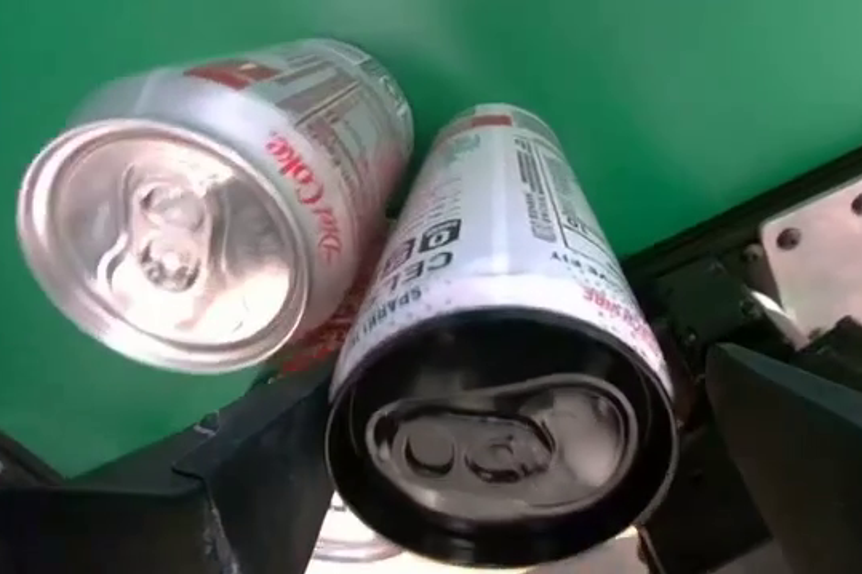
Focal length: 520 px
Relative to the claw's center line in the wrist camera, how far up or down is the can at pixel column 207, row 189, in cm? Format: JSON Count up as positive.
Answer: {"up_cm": 3.7}
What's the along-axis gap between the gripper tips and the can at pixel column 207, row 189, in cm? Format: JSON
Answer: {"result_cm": 0.9}
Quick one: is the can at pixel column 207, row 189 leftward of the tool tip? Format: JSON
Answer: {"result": true}
